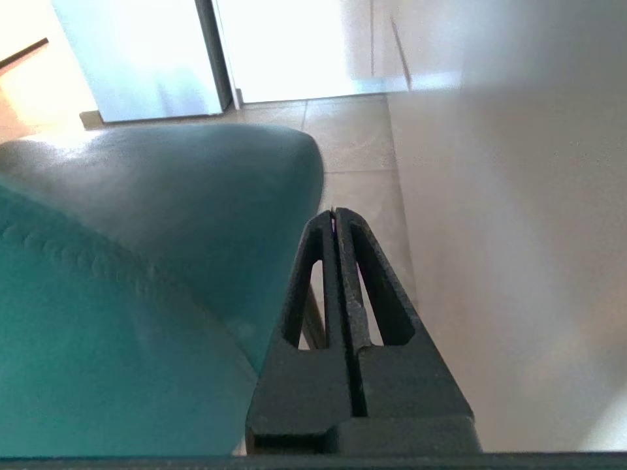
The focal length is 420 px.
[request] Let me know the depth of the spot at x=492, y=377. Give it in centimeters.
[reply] 39.0cm.
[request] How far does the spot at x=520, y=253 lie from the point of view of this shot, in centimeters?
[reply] 30.8cm.
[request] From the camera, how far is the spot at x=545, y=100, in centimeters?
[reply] 25.8cm.
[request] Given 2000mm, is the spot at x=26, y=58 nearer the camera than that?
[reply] No.
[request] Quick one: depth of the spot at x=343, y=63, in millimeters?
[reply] 1887mm.
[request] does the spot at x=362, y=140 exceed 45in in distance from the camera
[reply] Yes.
